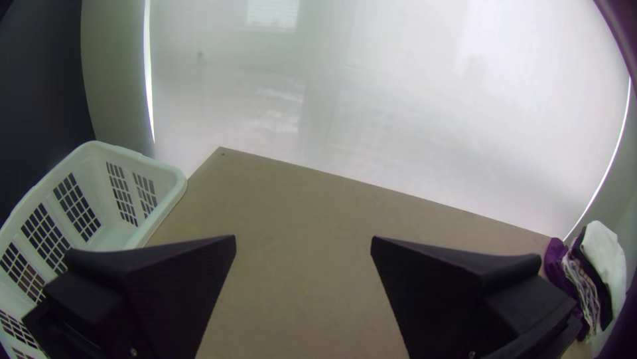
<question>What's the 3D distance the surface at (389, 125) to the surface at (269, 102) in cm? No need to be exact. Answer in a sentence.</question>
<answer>I get 29 cm.</answer>
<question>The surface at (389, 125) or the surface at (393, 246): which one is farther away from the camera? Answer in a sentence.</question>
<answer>That would be the surface at (389, 125).</answer>
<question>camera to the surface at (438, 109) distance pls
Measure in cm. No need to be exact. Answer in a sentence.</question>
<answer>Its depth is about 45 cm.</answer>
